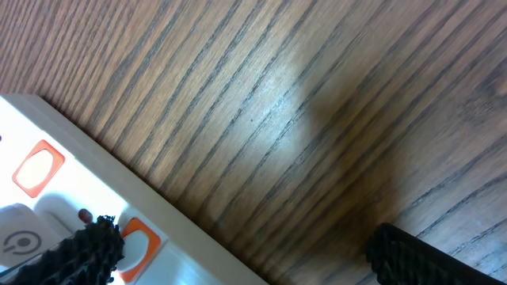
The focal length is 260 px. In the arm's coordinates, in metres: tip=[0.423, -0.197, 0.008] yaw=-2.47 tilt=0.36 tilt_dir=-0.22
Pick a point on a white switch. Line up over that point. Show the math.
White switch: at (136, 240)
Going straight down, the gripper lands at: (259, 216)
Gap right in the picture ≈ -0.046 m
Gap up in the picture ≈ -0.005 m
Picture right, in the arm's axes = (cos(yaw), sin(yaw)) = (cos(-2.47), sin(-2.47)) = (-0.783, -0.622)
Picture up, in the arm's axes = (-sin(yaw), cos(yaw)) = (0.622, -0.783)
Move = gap right × picture right + gap up × picture up = -0.046 × (-0.783, -0.622) + (-0.005) × (0.622, -0.783) = (0.033, 0.033) m
New position = tip + move = (0.423, -0.197) + (0.033, 0.033) = (0.456, -0.164) m
Distance to move = √(0.033² + 0.033²) = 0.047 m
Lined up already (within 0.02 m)? 0.047 ≥ 0.02, so no
